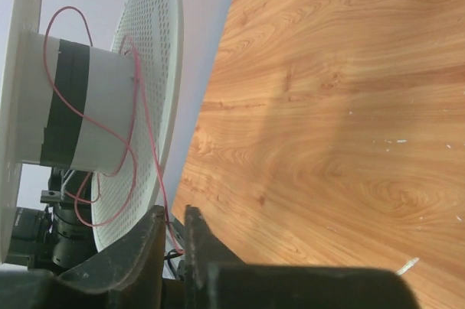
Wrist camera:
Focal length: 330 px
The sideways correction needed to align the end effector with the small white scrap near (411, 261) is eighteen centimetres right.
